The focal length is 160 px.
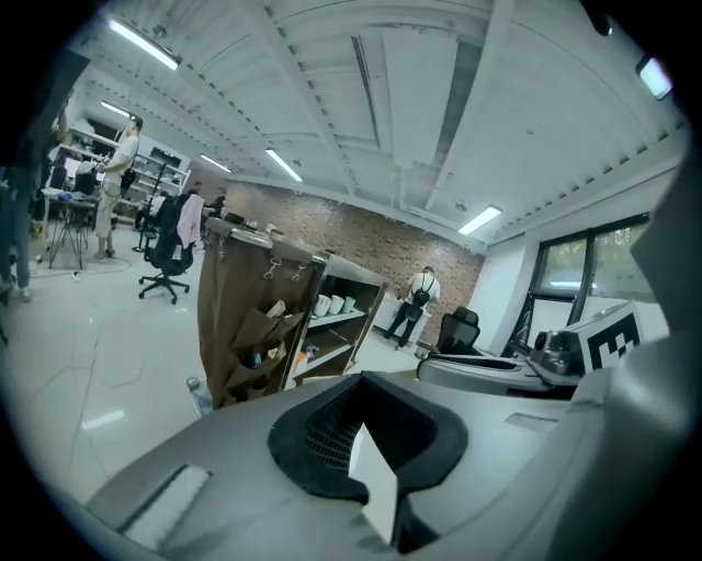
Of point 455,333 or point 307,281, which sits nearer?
point 307,281

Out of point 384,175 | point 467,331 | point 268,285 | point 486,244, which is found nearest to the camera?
point 268,285

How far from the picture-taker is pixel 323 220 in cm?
366.7

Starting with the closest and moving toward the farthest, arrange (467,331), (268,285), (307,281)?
(268,285) < (307,281) < (467,331)

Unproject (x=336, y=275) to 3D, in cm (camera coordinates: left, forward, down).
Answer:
(7.1, 65.3, -2.8)

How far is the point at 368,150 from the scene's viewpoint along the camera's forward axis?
2.167m

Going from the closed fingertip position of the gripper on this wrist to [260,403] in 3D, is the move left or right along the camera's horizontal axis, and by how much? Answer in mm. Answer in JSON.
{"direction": "left", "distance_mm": 52}

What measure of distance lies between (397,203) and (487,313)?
2.749 metres

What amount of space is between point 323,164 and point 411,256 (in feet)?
8.782

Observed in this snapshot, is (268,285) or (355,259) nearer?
(268,285)

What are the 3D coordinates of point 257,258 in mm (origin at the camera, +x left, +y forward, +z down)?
(241, 376, -61)

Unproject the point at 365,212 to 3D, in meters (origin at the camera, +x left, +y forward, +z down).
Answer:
(-0.264, 3.544, -1.590)

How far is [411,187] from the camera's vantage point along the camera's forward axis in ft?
8.404

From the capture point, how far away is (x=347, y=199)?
360.3 centimetres

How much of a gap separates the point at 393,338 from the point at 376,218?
253.8 centimetres

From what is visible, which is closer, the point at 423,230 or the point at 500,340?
the point at 500,340

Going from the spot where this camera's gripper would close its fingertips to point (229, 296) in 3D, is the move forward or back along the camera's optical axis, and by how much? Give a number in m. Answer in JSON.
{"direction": "forward", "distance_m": 0.256}

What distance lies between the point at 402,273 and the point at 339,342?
2526mm

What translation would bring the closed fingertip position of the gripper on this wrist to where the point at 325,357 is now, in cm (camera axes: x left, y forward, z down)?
(18.7, 86.0, 41.5)

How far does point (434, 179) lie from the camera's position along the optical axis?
2112 mm

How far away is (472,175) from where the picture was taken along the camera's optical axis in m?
1.711

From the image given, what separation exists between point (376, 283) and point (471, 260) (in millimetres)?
3289

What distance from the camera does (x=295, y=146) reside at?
2.546 meters

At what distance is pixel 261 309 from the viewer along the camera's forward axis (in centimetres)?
44.9

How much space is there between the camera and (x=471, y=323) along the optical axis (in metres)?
1.711

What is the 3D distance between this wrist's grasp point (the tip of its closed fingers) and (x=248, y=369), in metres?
0.488

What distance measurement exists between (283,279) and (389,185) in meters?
3.128
